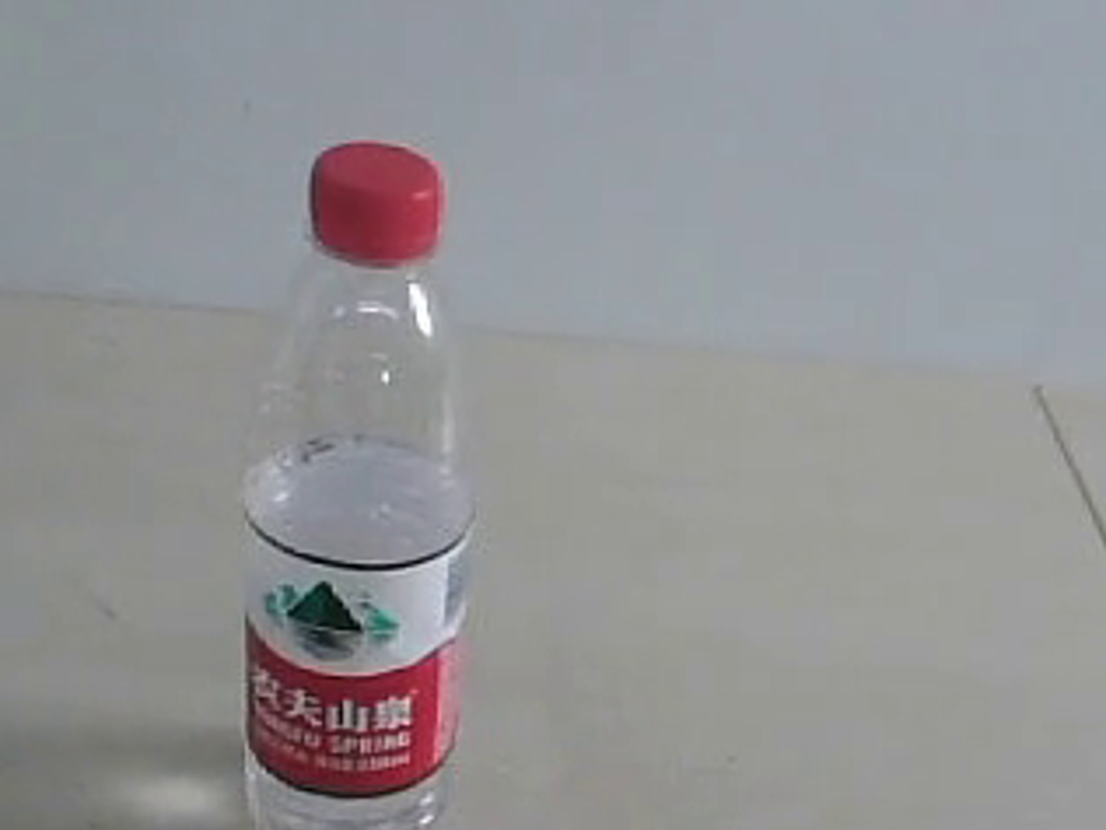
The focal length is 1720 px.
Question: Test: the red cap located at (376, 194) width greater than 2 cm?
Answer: Yes

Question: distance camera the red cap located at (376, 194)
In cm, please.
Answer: 41.8 cm

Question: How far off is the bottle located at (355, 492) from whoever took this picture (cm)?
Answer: 46.0 cm

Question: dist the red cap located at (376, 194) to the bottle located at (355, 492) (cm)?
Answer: 8.2 cm

